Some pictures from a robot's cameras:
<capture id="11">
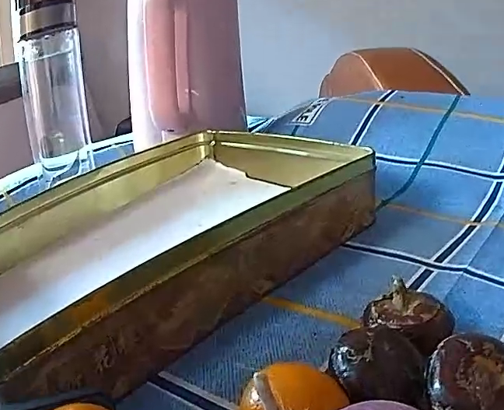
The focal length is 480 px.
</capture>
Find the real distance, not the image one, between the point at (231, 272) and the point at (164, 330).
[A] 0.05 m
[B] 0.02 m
[A]

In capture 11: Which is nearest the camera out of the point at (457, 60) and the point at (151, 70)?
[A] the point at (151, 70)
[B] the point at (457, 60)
[A]

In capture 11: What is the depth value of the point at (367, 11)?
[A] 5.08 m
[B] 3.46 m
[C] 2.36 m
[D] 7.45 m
[C]

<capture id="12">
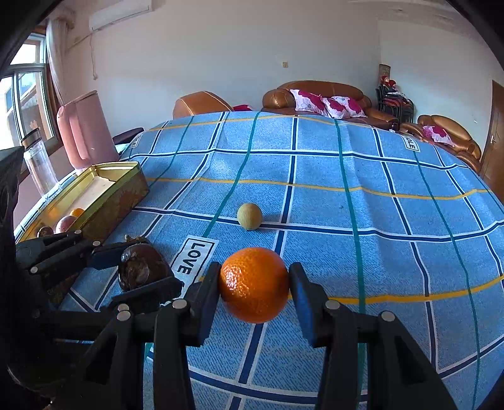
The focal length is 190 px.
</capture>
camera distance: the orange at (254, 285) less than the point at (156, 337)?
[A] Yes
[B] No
[B]

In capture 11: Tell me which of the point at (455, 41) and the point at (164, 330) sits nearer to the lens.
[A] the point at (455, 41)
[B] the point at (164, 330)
[B]

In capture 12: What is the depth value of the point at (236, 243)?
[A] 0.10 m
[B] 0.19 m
[B]

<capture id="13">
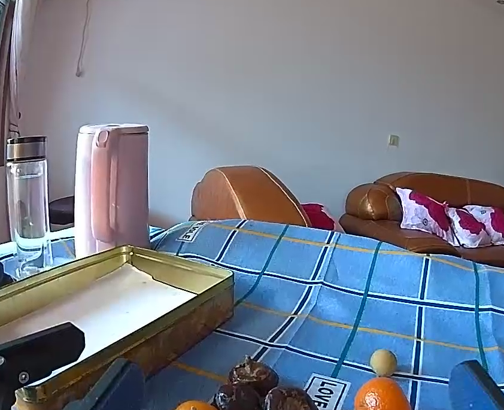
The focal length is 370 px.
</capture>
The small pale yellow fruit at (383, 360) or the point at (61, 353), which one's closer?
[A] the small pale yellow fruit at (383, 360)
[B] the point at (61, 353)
[B]

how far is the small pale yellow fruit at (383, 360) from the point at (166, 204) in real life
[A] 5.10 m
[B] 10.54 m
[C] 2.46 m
[C]

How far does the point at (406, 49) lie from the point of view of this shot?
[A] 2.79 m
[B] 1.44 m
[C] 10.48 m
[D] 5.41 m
[A]

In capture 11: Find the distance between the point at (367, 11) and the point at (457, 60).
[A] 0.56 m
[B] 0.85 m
[A]

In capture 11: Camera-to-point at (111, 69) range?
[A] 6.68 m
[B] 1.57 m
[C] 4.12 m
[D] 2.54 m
[D]

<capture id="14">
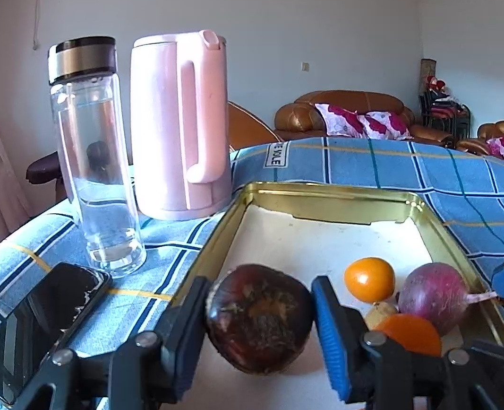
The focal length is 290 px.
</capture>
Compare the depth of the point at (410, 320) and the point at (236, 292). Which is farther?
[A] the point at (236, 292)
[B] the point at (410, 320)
[B]

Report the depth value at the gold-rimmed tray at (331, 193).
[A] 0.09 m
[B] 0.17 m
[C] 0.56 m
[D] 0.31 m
[D]

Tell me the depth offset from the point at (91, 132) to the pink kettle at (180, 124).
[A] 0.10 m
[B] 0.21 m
[A]

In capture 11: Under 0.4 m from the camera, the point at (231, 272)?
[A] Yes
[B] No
[A]

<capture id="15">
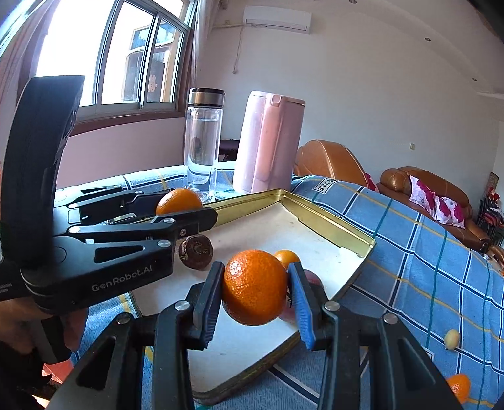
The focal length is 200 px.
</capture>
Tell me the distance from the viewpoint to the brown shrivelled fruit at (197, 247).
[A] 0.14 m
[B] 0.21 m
[B]

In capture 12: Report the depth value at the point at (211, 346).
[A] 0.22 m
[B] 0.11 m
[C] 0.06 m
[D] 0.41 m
[B]

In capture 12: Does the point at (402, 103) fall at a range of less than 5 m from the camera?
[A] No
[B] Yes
[B]

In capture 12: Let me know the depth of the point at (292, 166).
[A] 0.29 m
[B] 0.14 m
[A]

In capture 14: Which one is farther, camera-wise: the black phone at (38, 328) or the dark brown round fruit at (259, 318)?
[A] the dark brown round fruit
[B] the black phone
[B]

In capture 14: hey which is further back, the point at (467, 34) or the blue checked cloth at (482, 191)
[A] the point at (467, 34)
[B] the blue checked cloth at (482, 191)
[A]

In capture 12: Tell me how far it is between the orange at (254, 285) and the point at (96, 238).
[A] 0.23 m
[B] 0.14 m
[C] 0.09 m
[A]

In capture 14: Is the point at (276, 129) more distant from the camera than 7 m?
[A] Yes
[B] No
[B]

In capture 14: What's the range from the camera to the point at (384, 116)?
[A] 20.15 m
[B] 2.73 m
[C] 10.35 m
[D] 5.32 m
[B]

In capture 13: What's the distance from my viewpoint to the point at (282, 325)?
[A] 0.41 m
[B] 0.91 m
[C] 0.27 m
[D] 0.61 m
[A]

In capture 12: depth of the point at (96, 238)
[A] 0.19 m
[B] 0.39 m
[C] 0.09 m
[A]

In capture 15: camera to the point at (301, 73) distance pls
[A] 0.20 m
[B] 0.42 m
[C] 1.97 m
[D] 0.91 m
[C]

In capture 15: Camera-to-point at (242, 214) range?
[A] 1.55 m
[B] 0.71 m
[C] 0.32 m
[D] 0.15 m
[C]

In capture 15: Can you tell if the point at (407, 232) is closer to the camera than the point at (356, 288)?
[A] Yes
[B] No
[B]

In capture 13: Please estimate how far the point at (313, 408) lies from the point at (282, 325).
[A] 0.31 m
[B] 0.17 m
[B]

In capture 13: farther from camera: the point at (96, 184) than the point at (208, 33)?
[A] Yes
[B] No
[B]

